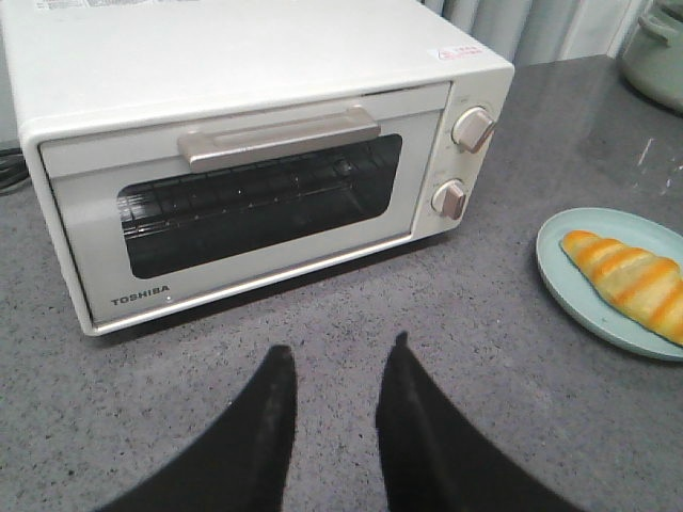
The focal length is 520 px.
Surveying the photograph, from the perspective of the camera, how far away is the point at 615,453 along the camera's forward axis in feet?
1.330

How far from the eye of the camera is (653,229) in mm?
579

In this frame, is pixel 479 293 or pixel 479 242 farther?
pixel 479 242

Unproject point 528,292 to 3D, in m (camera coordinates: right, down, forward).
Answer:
(0.183, 0.057, 0.518)

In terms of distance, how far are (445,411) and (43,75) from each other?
33.6 cm

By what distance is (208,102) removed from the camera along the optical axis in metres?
0.327

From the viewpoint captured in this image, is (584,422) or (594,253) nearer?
(584,422)

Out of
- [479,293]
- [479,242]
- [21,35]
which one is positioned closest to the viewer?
[21,35]

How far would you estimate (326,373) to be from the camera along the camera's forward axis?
0.427m

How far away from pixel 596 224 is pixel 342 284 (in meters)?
0.297

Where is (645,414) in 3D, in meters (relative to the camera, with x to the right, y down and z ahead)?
(0.247, 0.146, 0.433)

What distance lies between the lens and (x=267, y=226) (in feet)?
1.369

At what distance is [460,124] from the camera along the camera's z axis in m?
0.436

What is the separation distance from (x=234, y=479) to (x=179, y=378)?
0.371m

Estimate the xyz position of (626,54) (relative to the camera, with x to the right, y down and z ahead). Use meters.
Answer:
(0.491, -0.310, 0.916)

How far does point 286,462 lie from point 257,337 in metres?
0.363

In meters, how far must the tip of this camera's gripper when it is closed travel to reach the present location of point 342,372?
0.323

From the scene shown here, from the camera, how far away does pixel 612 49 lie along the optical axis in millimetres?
1004

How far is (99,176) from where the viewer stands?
0.320 metres

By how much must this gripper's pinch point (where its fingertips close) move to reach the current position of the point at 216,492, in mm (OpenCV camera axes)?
(-15, -3, -54)

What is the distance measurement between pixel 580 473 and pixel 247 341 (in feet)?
0.897

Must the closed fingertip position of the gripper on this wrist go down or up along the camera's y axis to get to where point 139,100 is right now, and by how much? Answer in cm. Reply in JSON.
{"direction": "up", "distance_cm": 11.4}

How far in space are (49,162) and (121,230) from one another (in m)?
0.069

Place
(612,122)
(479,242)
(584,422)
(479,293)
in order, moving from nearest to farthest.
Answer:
(584,422)
(479,293)
(479,242)
(612,122)

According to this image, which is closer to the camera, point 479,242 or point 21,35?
point 21,35

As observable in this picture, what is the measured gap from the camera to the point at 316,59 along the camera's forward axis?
0.392 meters

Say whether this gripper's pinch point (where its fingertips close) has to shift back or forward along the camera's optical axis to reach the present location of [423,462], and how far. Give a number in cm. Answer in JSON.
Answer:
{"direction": "back", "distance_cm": 4.2}
